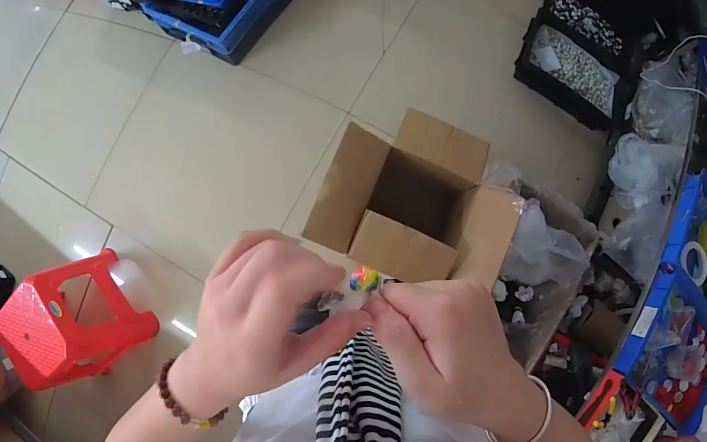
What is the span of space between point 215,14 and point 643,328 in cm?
159.4

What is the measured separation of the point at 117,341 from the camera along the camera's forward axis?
3.481 feet

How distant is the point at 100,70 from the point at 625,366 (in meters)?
2.06

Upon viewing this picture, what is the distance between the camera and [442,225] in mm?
1172

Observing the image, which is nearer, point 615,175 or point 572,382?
point 572,382

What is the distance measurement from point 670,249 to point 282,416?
957mm

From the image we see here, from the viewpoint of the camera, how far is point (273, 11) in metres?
1.32

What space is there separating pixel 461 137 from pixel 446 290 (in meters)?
0.92

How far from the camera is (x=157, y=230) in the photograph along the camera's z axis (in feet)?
4.51

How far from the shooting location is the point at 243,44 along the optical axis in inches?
52.11

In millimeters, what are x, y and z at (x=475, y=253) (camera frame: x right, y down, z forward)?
(317, 75, 984)

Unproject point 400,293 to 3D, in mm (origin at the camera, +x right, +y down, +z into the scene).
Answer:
(26, 39, 213)

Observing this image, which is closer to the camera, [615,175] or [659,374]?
[659,374]

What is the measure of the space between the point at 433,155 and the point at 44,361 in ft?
4.15

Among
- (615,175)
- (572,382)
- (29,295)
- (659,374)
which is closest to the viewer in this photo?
(659,374)

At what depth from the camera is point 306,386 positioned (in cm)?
31.4

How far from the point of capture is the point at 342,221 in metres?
1.00

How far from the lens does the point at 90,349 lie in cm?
96.6

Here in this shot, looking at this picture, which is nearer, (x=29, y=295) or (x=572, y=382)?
(x=29, y=295)

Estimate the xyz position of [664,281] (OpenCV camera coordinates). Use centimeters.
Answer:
(73.9, 9.7, 70.2)

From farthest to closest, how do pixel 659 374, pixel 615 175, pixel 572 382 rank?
pixel 615 175
pixel 572 382
pixel 659 374

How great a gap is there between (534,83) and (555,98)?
112 mm

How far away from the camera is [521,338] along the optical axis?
1172 millimetres
